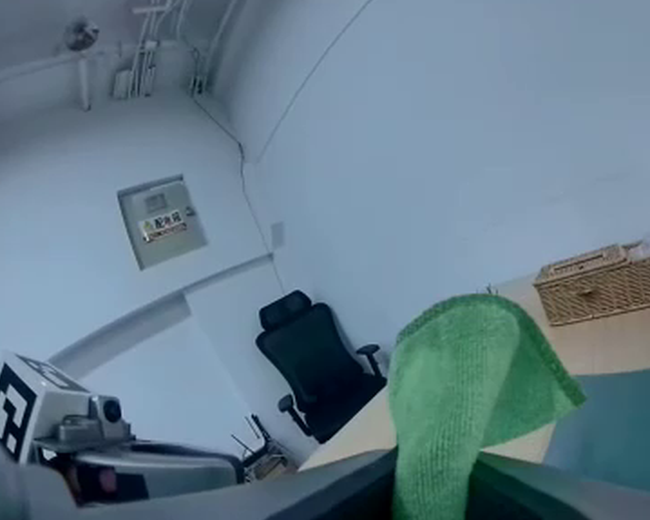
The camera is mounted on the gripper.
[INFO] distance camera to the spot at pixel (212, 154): 225.6 centimetres
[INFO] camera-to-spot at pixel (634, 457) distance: 8.3 centimetres
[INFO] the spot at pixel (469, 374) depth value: 7.7 centimetres
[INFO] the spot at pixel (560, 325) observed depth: 36.3 centimetres
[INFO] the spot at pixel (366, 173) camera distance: 135.6 centimetres
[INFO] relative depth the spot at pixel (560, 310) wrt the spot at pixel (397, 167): -84.1 centimetres
